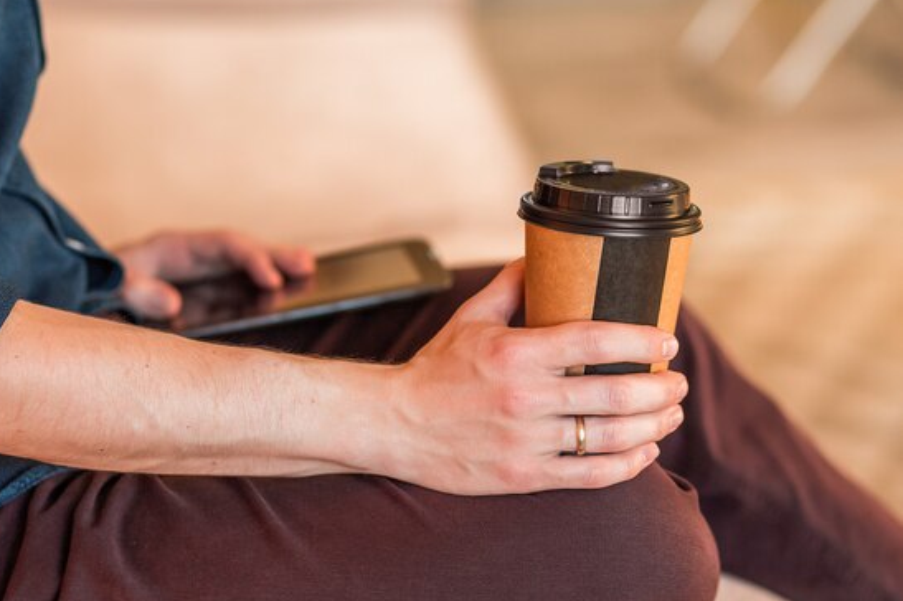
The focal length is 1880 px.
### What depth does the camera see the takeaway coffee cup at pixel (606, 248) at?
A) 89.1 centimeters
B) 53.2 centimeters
A

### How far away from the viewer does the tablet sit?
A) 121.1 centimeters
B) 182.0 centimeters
A

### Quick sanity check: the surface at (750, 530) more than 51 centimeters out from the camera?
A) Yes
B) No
A

